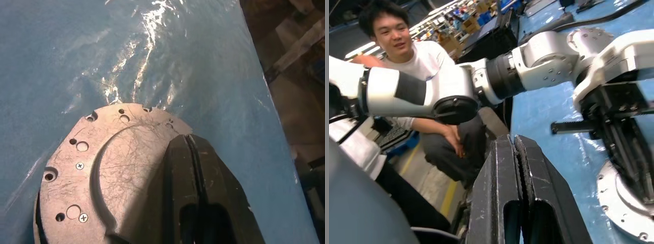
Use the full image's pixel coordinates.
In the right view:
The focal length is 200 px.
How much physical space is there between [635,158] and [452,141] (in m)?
0.829

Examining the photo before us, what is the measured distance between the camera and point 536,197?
60 millimetres

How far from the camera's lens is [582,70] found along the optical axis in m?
0.231

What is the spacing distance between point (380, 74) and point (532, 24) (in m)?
0.921

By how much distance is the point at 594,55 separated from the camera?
21.9 cm

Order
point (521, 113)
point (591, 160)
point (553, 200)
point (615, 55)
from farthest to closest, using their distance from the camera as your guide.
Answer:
point (521, 113) > point (591, 160) > point (615, 55) > point (553, 200)

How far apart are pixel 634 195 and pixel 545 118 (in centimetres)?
22.3

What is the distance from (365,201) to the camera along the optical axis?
240 mm

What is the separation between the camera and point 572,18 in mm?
683

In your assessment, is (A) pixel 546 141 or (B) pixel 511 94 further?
(A) pixel 546 141

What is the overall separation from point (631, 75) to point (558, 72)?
85mm

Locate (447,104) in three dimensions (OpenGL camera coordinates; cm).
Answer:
(-5.3, 2.2, -25.7)

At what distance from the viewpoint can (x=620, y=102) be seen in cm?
18.0

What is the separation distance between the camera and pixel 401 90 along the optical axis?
0.850 feet

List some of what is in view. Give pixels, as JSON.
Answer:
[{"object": "person", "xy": [425, 65]}]

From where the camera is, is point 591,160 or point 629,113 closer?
point 629,113

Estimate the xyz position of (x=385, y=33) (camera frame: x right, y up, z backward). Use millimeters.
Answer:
(-454, 382, -866)

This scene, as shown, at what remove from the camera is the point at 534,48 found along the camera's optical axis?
0.798ft
